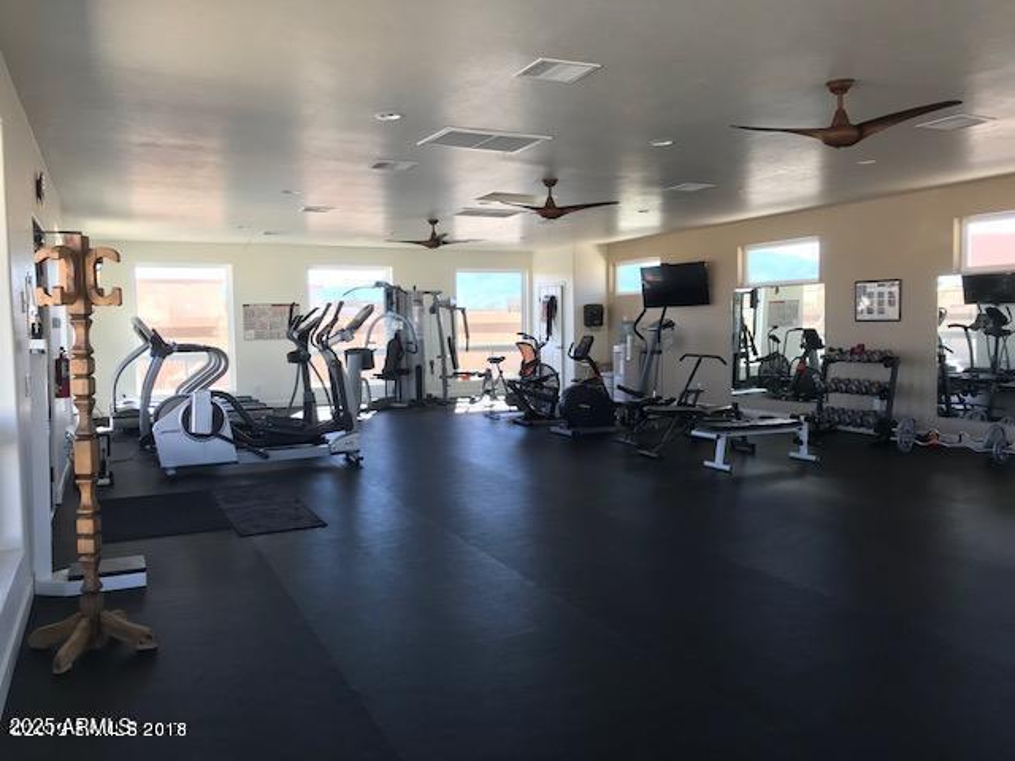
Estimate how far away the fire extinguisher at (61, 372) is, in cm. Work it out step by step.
Edges: (62, 347), (62, 398)
Real size ~ 33.5 cm
Apparent size = 398 - 347 = 51 px
Focal length ~ 820 px
Distance = focal length * real size / apparent size = 820 * 33.5 / 51 = 538.6 cm
